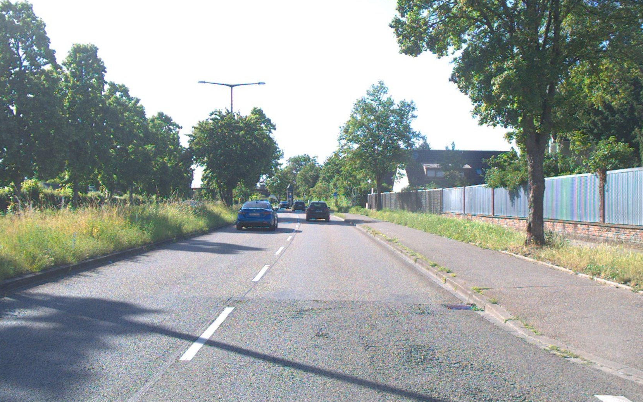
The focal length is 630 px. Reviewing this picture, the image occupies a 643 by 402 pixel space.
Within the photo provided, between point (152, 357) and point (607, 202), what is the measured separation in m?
17.3

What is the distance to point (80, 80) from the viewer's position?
5763cm

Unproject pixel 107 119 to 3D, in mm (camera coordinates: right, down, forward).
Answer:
(-19703, -7114, 58172)

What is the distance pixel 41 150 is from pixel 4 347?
42741 millimetres

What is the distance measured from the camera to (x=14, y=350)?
21.5ft

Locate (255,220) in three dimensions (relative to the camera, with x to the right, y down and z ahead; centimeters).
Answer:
(-314, 88, 2982)

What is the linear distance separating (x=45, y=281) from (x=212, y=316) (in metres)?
4.70

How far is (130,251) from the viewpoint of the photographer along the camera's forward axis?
54.8 ft

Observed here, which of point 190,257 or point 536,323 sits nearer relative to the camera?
point 536,323

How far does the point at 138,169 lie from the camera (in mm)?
71779

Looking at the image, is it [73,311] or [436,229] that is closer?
[73,311]

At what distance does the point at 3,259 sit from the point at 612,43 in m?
12.7

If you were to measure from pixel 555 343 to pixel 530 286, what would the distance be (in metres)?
3.76

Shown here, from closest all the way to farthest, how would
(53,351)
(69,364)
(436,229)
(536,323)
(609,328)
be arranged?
(69,364)
(53,351)
(609,328)
(536,323)
(436,229)

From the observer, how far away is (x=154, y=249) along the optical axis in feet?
61.3

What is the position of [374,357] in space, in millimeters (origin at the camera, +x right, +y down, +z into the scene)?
(542, 1529, 6421)

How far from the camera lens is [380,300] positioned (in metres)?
10.1

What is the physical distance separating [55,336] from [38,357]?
3.01 feet

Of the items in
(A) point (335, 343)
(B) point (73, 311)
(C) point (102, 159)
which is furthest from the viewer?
(C) point (102, 159)

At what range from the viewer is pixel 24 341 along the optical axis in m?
6.88

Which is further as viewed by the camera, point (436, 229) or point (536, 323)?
point (436, 229)

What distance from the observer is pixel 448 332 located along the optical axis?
765cm

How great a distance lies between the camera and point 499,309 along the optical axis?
8.99m
